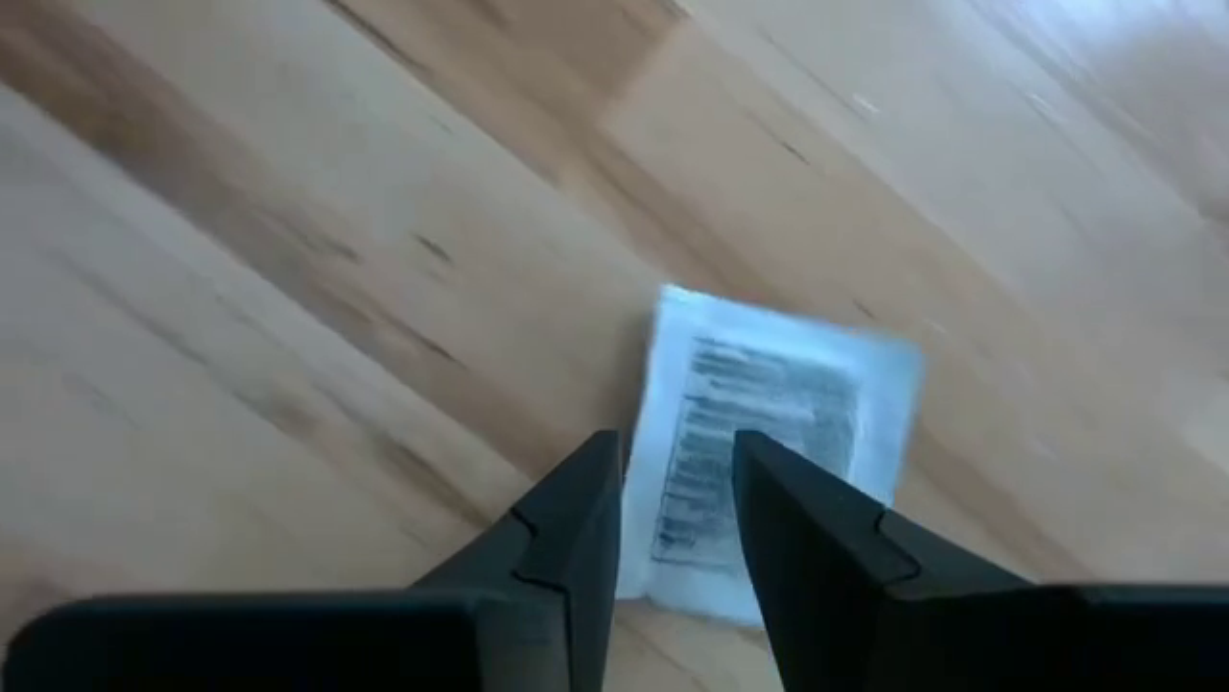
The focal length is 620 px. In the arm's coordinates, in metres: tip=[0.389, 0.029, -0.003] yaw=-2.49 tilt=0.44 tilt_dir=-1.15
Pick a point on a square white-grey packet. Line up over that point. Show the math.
Square white-grey packet: at (788, 416)
Spot straight below the gripper: (682, 449)
Error right in the image ~ 0.021 m
Error up in the image ~ 0.006 m
Image right, in the arm's axes = (cos(yaw), sin(yaw)) = (cos(-2.49), sin(-2.49)) = (-0.795, -0.606)
Image up, in the arm's axes = (-sin(yaw), cos(yaw)) = (0.606, -0.795)
Move = error right * image right + error up * image up = 0.021 * (-0.795, -0.606) + 0.006 * (0.606, -0.795) = (-0.013, -0.017) m
Goal = tip + move = (0.389, 0.029) + (-0.013, -0.017) = (0.376, 0.012) m
Distance to move = sqrt((-0.013)**2 + (-0.017)**2) = 0.021 m
Lined up before the move (within 0.02 m)? 0.021 >= 0.02, so no
